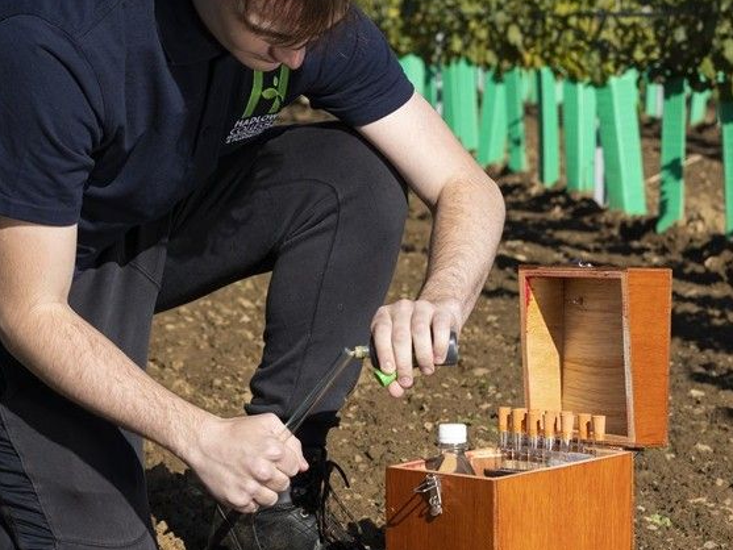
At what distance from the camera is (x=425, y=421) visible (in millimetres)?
4627

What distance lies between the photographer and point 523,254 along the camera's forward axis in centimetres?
832

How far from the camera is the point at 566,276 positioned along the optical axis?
10.6 ft

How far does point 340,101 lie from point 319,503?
0.77m

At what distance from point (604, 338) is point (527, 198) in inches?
308

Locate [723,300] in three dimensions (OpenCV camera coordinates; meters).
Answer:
(1.44, 0.10, 7.20)

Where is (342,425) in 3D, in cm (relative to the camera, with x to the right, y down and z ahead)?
(-6, 39, 454)

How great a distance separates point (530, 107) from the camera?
19059 millimetres

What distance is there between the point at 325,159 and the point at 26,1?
777 mm

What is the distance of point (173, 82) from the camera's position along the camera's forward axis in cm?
293

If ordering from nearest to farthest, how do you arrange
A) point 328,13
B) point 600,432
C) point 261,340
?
point 328,13, point 600,432, point 261,340

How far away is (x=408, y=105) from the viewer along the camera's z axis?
338 centimetres

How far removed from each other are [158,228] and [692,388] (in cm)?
243

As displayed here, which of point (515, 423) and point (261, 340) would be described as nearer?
point (515, 423)

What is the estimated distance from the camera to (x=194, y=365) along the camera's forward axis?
210 inches

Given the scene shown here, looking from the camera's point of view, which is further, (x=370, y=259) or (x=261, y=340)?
(x=261, y=340)

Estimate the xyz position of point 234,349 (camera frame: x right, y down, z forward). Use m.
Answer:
(-0.43, 0.24, 5.67)

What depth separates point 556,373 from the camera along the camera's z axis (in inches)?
132

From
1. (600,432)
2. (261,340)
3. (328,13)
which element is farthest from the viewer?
(261,340)

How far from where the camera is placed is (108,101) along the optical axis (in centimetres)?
285

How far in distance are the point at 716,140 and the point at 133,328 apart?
11911 millimetres

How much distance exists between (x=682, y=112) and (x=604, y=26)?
141 cm

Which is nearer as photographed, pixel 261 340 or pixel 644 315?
pixel 644 315
